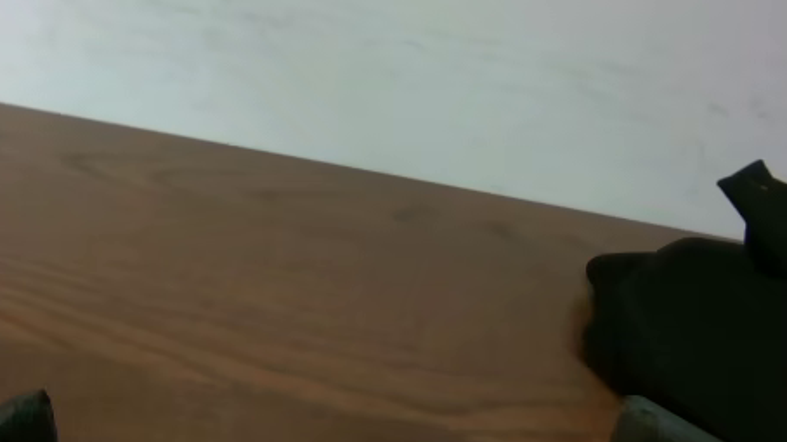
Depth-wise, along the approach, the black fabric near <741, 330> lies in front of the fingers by 6.8 in.
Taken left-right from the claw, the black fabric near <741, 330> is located 8.3 in right.
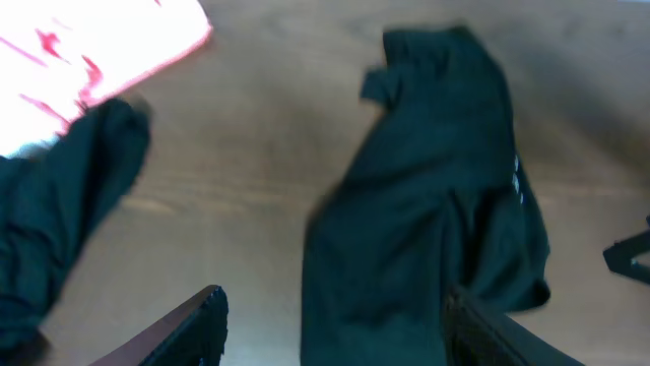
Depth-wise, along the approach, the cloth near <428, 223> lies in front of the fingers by 8.0 in.
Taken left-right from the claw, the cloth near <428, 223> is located 3.9 in right.
